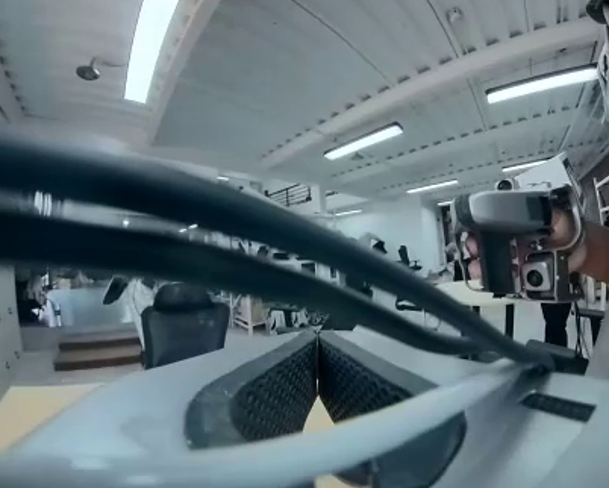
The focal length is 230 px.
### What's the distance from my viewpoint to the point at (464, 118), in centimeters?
254.2

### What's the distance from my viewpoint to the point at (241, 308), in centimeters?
339.5

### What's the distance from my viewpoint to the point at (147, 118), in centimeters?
234.6

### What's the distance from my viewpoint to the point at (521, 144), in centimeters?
300.4

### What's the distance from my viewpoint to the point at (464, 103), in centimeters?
220.3

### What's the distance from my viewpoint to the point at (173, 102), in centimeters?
213.5

